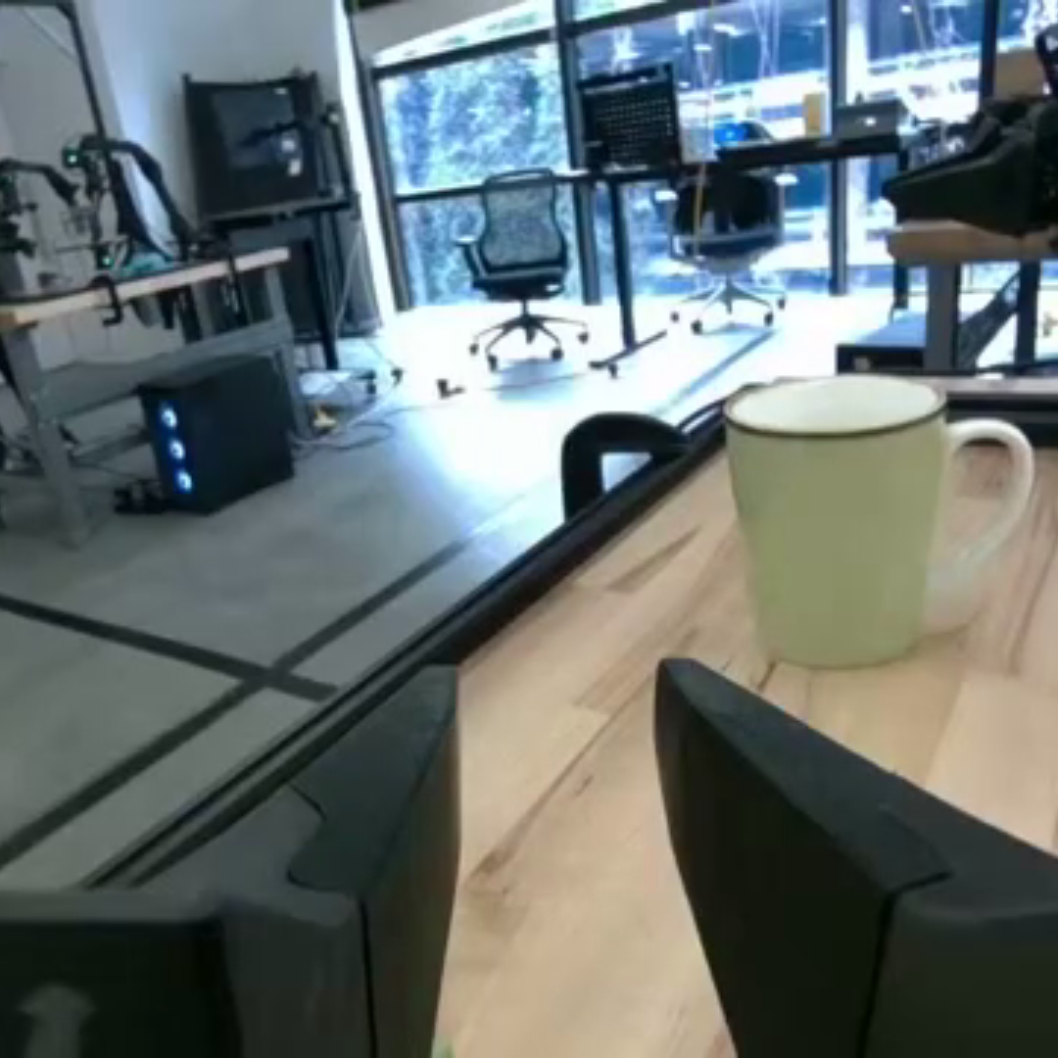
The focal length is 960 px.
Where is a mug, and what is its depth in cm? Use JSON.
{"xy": [844, 442], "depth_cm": 39.0}
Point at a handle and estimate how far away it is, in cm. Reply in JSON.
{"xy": [956, 577], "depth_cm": 48.7}
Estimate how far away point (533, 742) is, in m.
0.425
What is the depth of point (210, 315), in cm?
374.1
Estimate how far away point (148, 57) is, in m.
4.601
